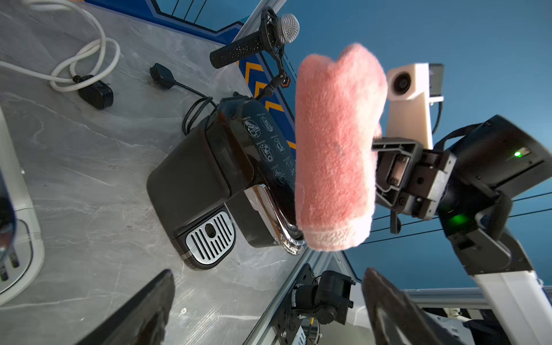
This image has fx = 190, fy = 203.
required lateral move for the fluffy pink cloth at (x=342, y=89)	right
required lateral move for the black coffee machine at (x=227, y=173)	left
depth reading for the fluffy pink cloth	5 inches
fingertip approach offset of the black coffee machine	6 inches
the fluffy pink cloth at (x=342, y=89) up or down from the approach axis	up
